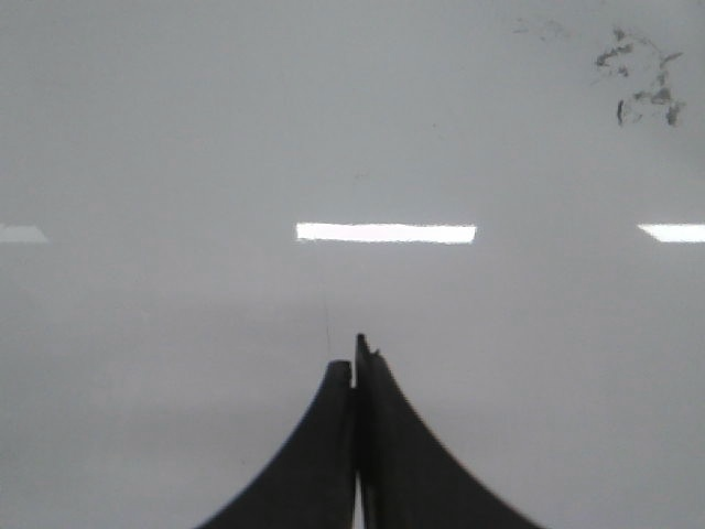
How far apart are pixel column 214, row 498 and pixel column 218, row 430 in real space, point to point?
A) 3.8 centimetres B) 6.7 centimetres
Answer: A
What distance separates pixel column 375, row 442 from pixel column 24, row 377?
A) 14.7 centimetres B) 30.7 centimetres C) 7.1 centimetres D) 64.0 centimetres
Answer: B
depth of pixel column 214, row 498
A) 21.0 centimetres B) 31.1 centimetres
Answer: B
Give me the range from the camera to pixel column 218, row 430.
A) 31.2 centimetres B) 60.5 centimetres
Answer: A
Work out how far pixel column 375, row 442 is from the camera's viewpoint.
A) 4.3 centimetres B) 8.4 centimetres
Answer: B
Give the depth of pixel column 24, row 377 relative to the camera.
A) 48.4 centimetres B) 31.9 centimetres
Answer: B
What distance is pixel column 662, row 261 from the camera at?
A) 66.6 centimetres B) 32.2 centimetres
Answer: B
